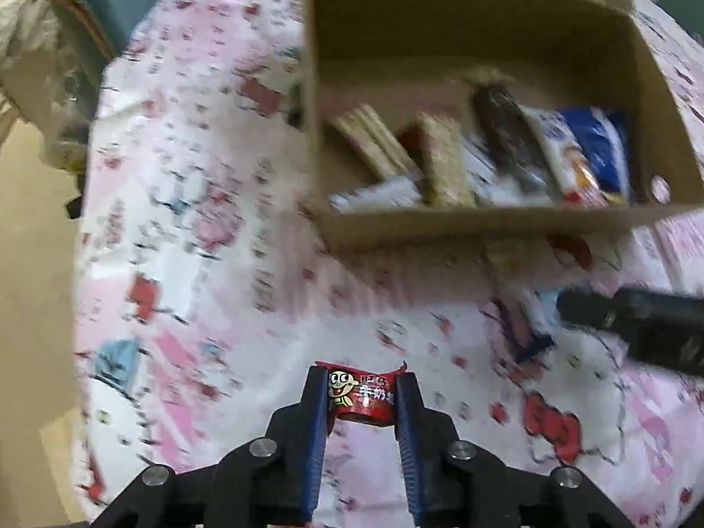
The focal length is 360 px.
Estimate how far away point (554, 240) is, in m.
0.254
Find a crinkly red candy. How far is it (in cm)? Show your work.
Location: (362, 395)
Edges: (357, 422), (360, 369)
Apparent span = sqrt((360 - 357)^2 + (422 - 369)^2) = 53 px
Real span ≈ 1.8 cm
Depth = focal length * real span / apparent span = 360 * 1.8 / 53 = 12.2 cm
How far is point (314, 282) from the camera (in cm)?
23.7
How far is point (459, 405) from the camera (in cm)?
20.8
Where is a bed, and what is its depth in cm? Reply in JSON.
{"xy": [220, 279], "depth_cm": 23.0}
